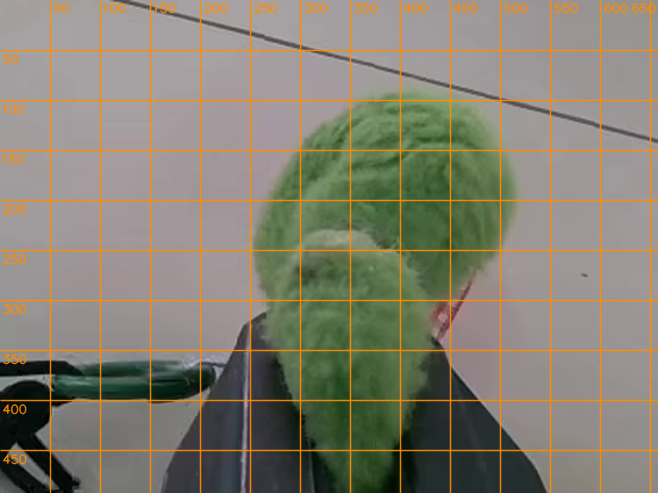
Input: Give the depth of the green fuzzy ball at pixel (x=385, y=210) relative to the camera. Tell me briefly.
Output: Around 3.2 inches.
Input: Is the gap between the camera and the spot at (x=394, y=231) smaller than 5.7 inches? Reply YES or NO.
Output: YES.
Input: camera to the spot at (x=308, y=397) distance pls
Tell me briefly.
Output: Somewhere near 2.6 inches.
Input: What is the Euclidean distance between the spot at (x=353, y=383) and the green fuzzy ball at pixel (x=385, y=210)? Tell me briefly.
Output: 1.0 inches
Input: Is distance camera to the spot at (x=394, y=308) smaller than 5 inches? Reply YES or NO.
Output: YES.
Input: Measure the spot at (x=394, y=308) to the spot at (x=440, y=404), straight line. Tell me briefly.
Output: Around 0.4 inches.
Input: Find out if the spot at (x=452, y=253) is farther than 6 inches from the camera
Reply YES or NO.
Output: NO.
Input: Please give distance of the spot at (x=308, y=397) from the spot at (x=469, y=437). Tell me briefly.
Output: Looks like 0.6 inches.
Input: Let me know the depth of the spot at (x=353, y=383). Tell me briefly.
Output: Around 2.5 inches.
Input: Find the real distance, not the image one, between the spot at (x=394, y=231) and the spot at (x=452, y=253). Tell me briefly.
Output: They're about 0.3 inches apart.
